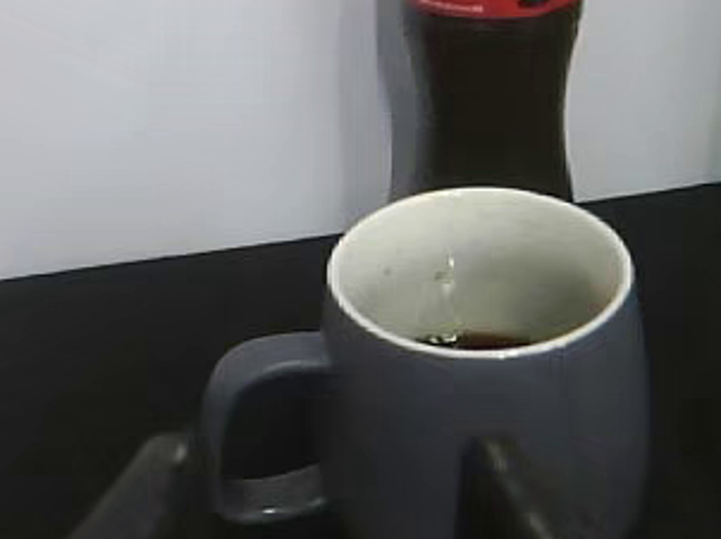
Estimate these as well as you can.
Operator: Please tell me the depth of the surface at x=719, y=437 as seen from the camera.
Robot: ~0.374 meters
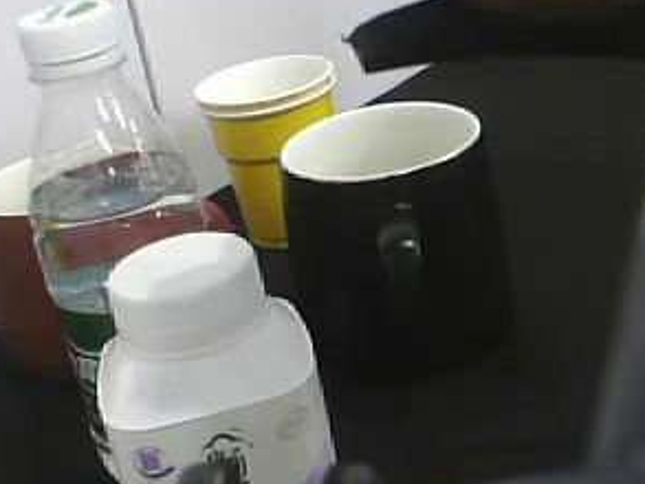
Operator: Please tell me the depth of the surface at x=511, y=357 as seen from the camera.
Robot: ~0.439 meters
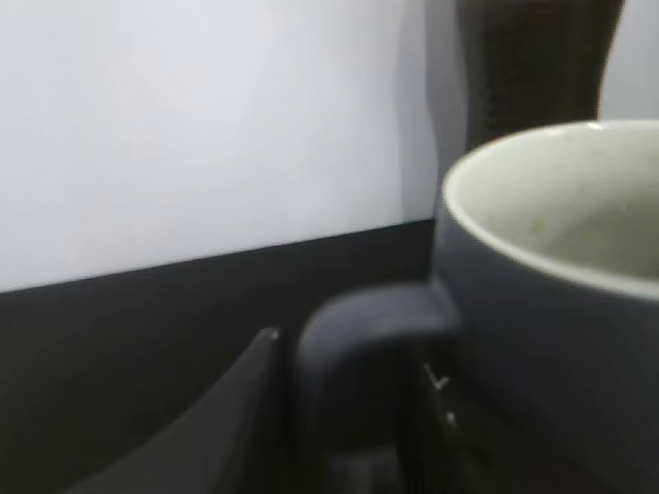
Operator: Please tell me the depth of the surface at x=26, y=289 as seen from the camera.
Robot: ~0.265 meters
